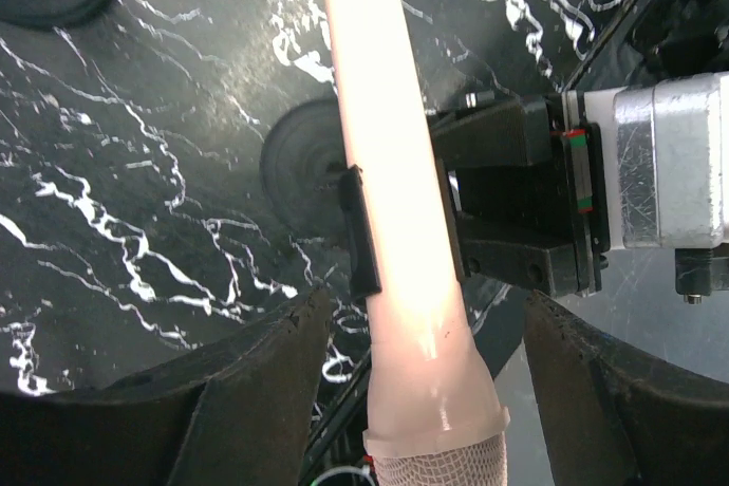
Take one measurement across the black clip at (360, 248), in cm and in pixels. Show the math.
Real size ≈ 4.4 cm
Edge pixels: (351, 167), (366, 296)
Apparent size = √((366 - 351)² + (296 - 167)²) = 130 px
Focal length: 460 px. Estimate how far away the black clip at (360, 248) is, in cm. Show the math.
Distance = focal length · real size / apparent size = 460 · 4.4 / 130 = 15.6 cm
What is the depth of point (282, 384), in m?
0.10
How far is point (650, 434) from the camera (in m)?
0.06
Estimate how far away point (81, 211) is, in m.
0.33
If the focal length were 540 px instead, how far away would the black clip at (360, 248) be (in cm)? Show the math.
Distance = focal length · real size / apparent size = 540 · 4.4 / 130 = 18.3 cm
